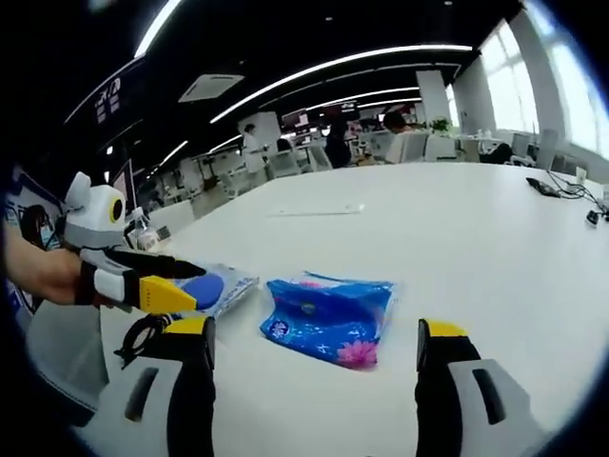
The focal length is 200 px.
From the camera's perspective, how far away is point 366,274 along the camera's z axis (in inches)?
10.14

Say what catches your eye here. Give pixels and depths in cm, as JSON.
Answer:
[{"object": "thin paper strip", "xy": [314, 208], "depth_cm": 54.4}, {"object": "Deegeo packet", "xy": [224, 283], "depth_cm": 29.3}, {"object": "tissue pack", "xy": [328, 318], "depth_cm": 19.0}]

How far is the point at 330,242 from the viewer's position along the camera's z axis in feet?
1.183

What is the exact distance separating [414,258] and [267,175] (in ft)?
11.233

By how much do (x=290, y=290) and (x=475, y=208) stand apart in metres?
0.412

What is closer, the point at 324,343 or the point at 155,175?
the point at 324,343

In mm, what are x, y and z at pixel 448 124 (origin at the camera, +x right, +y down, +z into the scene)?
(2303, -1840, 2477)

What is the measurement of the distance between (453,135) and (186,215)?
389.9cm

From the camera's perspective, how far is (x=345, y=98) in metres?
4.663

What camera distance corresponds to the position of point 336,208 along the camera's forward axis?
504 mm

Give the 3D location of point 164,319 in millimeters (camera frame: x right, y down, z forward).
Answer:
(-245, 143, 239)

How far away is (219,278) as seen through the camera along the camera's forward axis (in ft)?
0.998

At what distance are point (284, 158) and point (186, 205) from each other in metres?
1.659

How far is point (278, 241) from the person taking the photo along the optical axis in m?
0.417

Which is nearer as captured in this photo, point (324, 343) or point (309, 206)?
point (324, 343)

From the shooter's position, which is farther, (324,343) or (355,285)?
(355,285)

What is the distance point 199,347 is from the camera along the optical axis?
0.069m

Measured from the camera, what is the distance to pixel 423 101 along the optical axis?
152.47 inches
